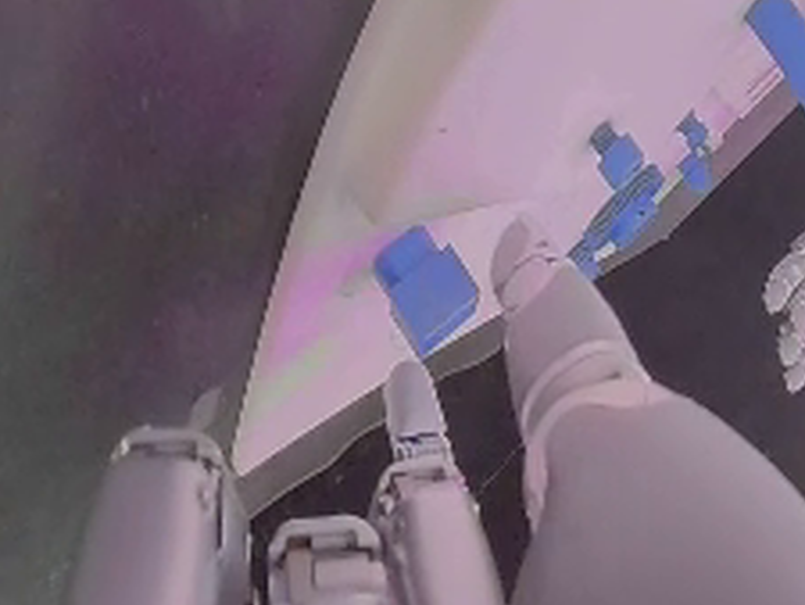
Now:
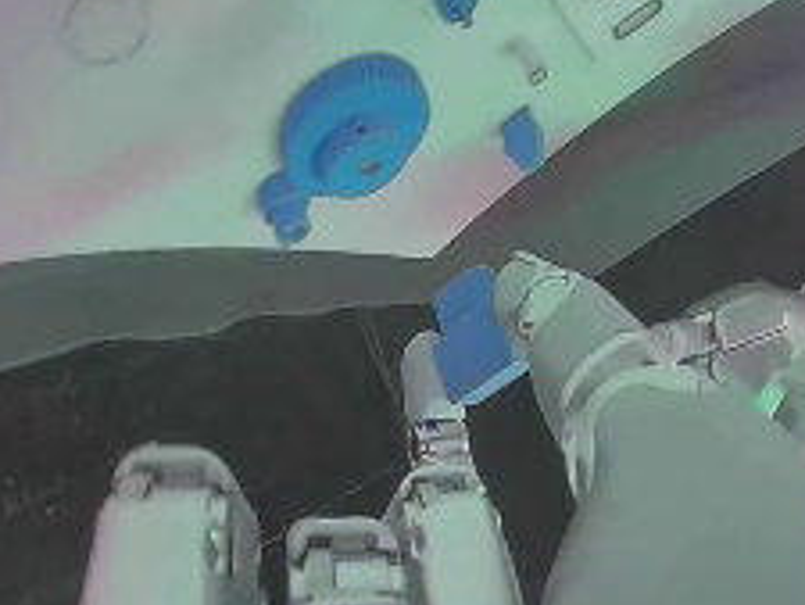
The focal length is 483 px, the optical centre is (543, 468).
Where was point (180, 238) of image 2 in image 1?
[483, 318]
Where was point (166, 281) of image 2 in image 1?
[463, 346]
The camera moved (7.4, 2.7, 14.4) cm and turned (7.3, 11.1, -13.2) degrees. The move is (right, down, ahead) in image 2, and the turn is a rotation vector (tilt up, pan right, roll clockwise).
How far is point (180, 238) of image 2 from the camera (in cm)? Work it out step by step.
In image 1: (483, 318)
Lens distortion: too large to triangulate
Depth by eye ~ 16.7 cm
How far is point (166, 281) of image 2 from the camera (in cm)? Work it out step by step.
In image 1: (463, 346)
Lens distortion: too large to triangulate
Depth by eye ~ 18.5 cm
